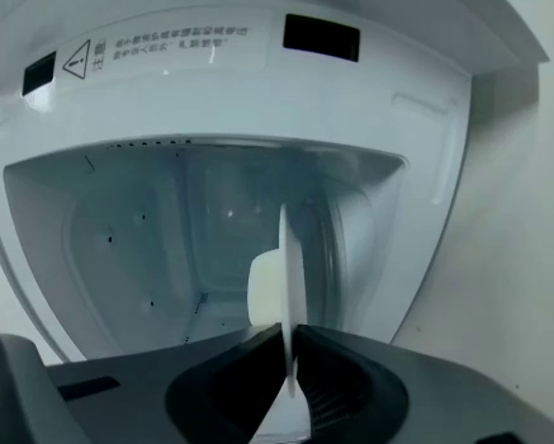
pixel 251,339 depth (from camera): 8.4 centimeters
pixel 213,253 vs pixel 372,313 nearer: pixel 372,313
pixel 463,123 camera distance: 5.2 centimeters
